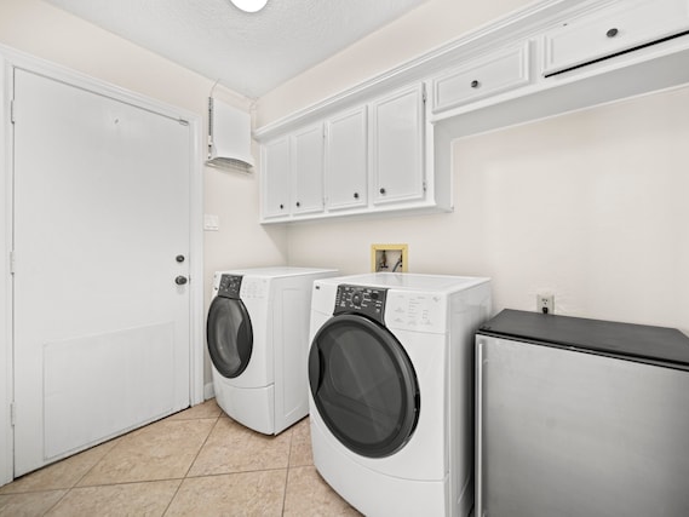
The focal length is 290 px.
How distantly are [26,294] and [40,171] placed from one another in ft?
2.18

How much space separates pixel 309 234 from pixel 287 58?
138 centimetres

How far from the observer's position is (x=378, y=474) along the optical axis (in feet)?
3.81

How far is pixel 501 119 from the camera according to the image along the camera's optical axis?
1.53 meters

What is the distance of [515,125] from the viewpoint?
1576 millimetres

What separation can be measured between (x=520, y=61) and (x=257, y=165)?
205 cm

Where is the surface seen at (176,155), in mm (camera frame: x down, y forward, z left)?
(-745, 2089, 1218)

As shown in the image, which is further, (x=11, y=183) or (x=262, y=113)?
(x=262, y=113)

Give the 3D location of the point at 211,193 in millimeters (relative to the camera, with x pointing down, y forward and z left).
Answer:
(-521, 2298, 1060)

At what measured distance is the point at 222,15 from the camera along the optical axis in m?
1.73

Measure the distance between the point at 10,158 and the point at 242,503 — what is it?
80.5 inches

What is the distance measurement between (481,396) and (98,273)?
2.16 meters

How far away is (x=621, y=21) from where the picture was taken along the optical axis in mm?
1069

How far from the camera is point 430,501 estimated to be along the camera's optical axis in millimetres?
1054

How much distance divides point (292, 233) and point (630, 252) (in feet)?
7.80

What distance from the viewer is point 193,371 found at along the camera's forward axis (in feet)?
7.16

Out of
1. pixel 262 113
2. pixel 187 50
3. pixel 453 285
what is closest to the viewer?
pixel 453 285

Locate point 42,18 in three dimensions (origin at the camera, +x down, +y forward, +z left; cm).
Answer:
(-132, 159, 166)

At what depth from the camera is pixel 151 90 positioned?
202cm

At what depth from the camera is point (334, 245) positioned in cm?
245

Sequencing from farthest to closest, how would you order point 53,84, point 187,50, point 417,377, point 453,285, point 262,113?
point 262,113, point 187,50, point 53,84, point 453,285, point 417,377
